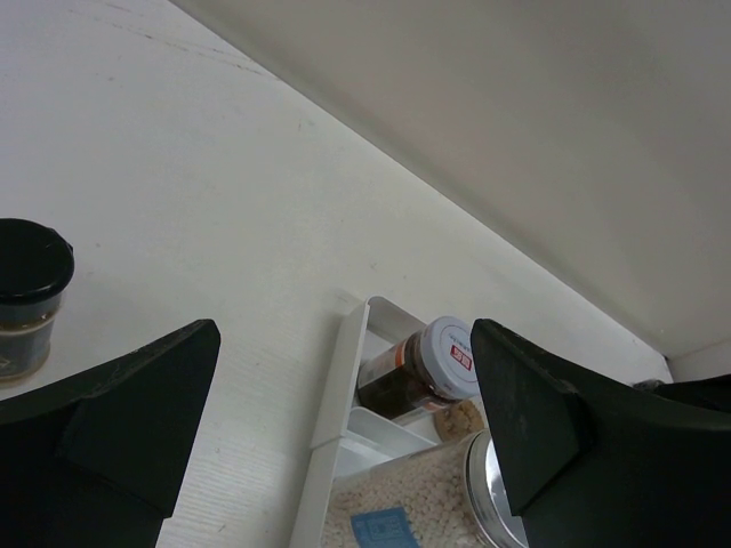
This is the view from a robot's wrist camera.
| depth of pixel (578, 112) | 22.3 in |
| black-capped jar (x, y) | (29, 295) |
